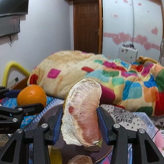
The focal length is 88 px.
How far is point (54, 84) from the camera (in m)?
0.512
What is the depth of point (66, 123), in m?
0.090
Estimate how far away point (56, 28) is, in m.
1.678
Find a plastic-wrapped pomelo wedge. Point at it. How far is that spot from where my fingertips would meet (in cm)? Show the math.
Where the fingertips would meet: pixel (80, 112), depth ~ 12.9 cm
Plastic-wrapped pomelo wedge: pixel (82, 113), depth ~ 9.4 cm
Forward = object depth - fingertip depth = 9.4 - 12.9 = -3.5 cm
Right of the fingertips ~ 0.2 cm
Down from the fingertips ~ -0.9 cm
Distance = sqrt(forward**2 + right**2 + down**2) = sqrt((-3.5)**2 + 0.2**2 + (-0.9)**2) = 3.6 cm
